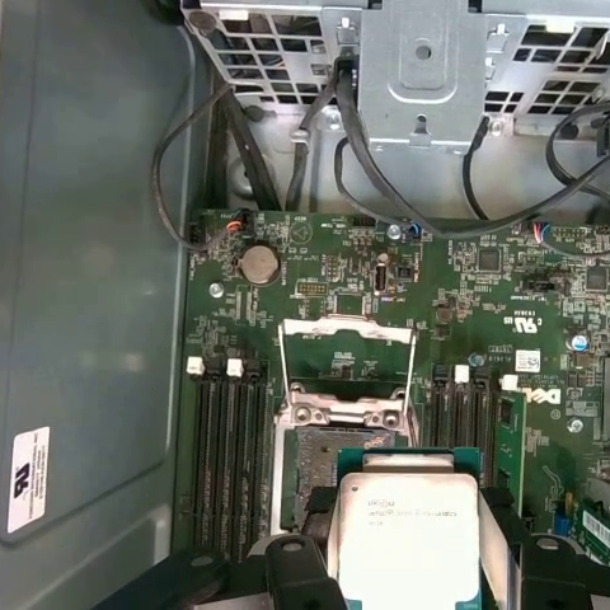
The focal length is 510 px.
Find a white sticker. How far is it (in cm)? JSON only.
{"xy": [31, 445], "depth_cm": 16.0}
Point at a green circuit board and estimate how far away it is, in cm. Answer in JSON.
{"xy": [493, 304], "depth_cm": 27.0}
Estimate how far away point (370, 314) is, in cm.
27.0
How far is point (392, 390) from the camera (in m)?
0.268
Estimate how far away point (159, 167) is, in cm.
23.8
